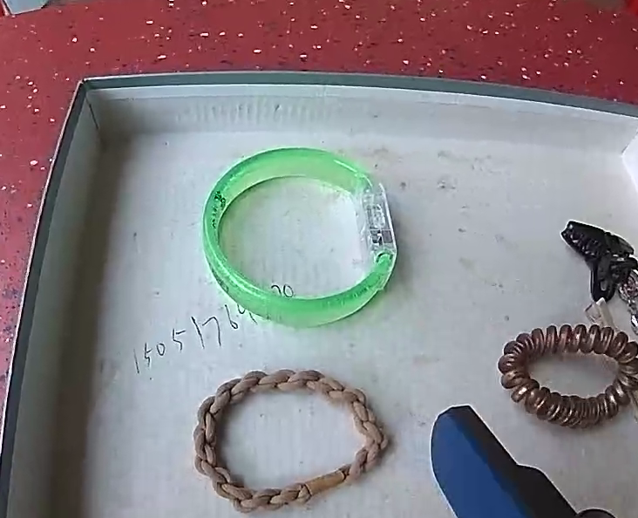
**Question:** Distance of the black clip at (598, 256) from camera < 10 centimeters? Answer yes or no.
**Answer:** no

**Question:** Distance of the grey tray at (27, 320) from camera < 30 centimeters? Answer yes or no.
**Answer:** yes

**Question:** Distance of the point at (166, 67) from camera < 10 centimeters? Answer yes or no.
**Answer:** no

